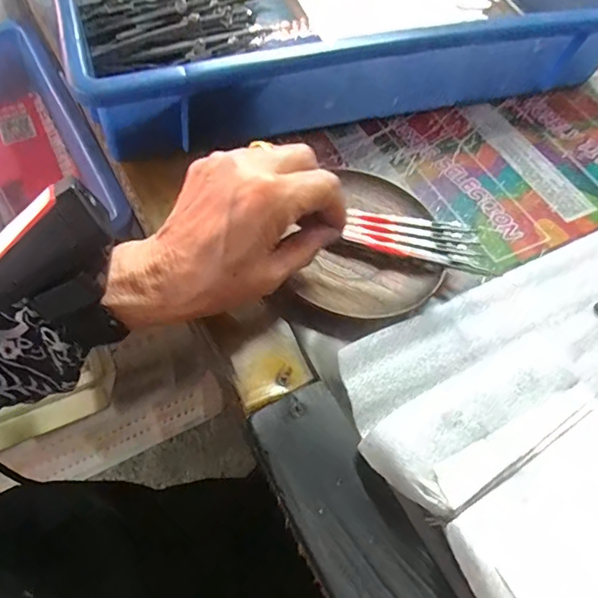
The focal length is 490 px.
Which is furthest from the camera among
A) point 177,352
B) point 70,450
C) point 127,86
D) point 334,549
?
point 70,450

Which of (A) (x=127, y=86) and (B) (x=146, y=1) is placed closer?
(A) (x=127, y=86)

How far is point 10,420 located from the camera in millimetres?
354

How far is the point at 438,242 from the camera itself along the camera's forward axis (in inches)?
12.83

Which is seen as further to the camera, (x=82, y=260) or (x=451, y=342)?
(x=451, y=342)

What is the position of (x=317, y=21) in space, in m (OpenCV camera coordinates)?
(0.013, -0.248, 0.446)

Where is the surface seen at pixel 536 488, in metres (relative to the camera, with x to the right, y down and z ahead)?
(0.107, 0.087, 0.246)

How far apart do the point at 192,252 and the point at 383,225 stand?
0.460 ft

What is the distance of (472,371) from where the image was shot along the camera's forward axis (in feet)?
0.893

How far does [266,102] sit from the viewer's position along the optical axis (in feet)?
1.109

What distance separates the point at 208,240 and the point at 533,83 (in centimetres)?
33.2

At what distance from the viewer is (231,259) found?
0.233 meters

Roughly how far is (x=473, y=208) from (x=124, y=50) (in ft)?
0.864

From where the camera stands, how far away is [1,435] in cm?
34.9

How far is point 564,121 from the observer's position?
16.84 inches

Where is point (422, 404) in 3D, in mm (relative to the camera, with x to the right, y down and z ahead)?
(59, 53, 258)

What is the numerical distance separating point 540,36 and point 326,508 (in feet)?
1.163

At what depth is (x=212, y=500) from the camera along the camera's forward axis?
398 millimetres

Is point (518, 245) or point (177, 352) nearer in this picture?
point (518, 245)

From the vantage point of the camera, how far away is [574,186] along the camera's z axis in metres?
0.393

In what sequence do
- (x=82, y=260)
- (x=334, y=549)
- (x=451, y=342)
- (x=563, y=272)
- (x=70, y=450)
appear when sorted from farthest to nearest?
(x=70, y=450) → (x=563, y=272) → (x=451, y=342) → (x=334, y=549) → (x=82, y=260)

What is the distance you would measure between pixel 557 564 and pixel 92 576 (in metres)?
0.286

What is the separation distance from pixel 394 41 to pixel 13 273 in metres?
0.283
